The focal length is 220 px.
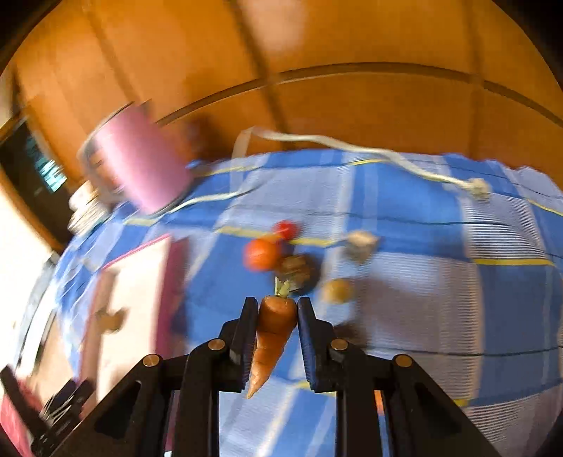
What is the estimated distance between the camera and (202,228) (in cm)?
32.6

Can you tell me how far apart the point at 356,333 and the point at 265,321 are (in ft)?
0.361

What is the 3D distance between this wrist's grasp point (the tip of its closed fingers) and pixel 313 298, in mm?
91

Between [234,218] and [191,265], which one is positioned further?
[234,218]

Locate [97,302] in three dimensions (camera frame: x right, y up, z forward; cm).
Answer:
(-32.0, -10.3, 27.8)

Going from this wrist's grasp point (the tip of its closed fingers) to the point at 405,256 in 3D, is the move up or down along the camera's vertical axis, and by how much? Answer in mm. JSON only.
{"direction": "up", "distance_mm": 24}

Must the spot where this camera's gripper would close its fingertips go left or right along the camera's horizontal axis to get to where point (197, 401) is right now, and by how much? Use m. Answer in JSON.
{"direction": "left", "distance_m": 0.024}

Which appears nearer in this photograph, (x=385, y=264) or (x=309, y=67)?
(x=385, y=264)

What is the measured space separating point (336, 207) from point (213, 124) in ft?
1.149

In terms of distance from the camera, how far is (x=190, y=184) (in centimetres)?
42.4

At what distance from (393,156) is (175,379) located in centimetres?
37.6

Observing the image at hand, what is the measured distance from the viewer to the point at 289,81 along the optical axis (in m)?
0.304

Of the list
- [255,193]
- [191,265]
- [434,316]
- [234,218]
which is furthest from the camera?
[255,193]

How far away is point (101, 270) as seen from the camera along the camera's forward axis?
31.5 centimetres

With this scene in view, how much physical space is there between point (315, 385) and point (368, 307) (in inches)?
5.71

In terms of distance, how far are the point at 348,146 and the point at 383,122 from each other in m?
0.086

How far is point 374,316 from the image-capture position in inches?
7.09

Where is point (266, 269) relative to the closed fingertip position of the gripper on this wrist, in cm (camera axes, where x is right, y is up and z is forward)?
(-1.2, 1.0, 10.5)

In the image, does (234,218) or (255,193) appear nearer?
(234,218)

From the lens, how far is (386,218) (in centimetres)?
24.4

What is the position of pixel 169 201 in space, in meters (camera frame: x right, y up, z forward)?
(-0.219, 0.089, 0.398)

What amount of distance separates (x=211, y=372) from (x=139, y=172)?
41.1 cm

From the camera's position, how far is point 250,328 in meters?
0.090

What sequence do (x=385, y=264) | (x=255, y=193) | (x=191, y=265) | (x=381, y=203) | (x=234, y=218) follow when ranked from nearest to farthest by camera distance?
(x=385, y=264), (x=381, y=203), (x=191, y=265), (x=234, y=218), (x=255, y=193)

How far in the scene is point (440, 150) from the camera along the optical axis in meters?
0.289

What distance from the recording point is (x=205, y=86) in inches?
13.58

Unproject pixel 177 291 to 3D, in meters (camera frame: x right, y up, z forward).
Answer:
(-0.132, -0.061, 0.262)
